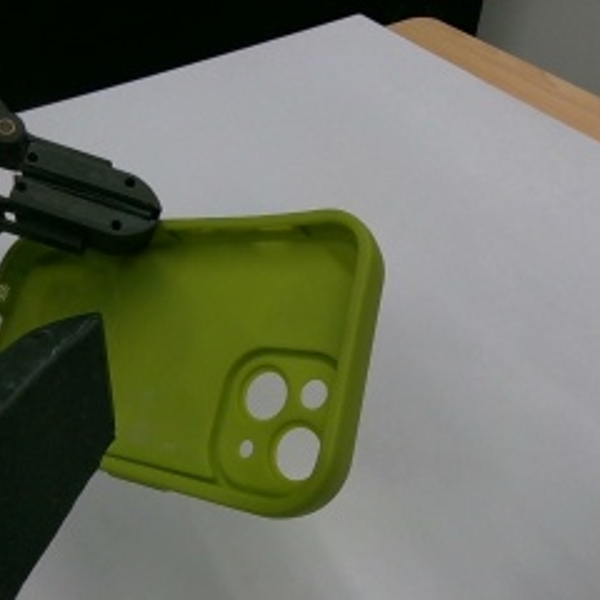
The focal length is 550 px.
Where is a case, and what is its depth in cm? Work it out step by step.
Position in the image: (218, 363)
Opposite edges: (143, 484), (188, 221)
Size in pixels = √((188 − 143)² + (484 − 221)²) = 267 px
True size ≈ 7.5 cm
Depth = focal length × true size ÷ size in pixels = 550 × 7.5 ÷ 267 = 15.4 cm
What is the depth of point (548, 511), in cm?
23.6
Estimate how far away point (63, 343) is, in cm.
7.8
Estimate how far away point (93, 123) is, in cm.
46.9
